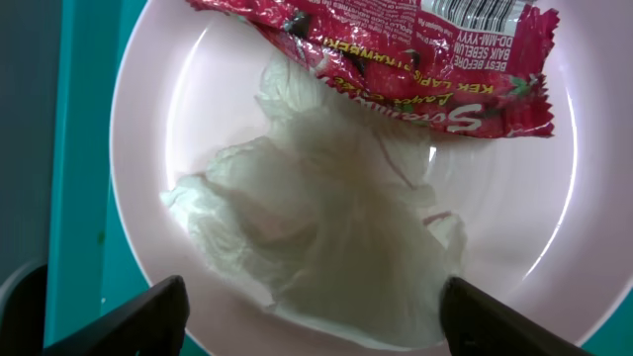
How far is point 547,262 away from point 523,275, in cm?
0.9 centimeters
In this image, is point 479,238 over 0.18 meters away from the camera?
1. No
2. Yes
1. No
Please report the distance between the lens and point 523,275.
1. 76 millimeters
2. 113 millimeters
2. 113 millimeters
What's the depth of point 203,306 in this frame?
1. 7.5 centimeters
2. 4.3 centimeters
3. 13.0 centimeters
3. 13.0 centimeters
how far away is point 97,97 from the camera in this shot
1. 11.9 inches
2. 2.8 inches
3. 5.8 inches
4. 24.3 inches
3. 5.8 inches
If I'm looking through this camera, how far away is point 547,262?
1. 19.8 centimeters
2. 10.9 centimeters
2. 10.9 centimeters
